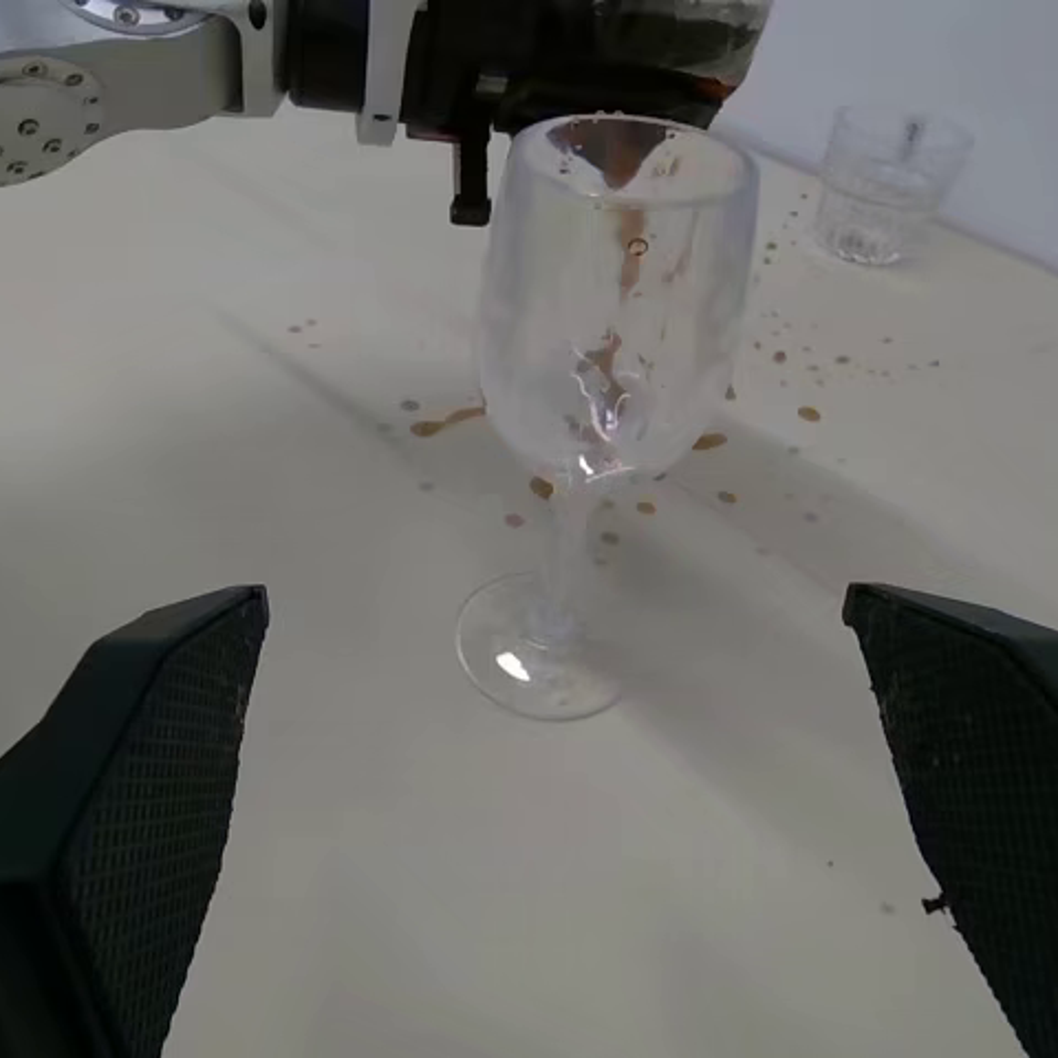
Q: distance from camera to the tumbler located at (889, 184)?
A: 54.2 cm.
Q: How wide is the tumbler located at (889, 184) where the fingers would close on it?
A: 7.6 cm.
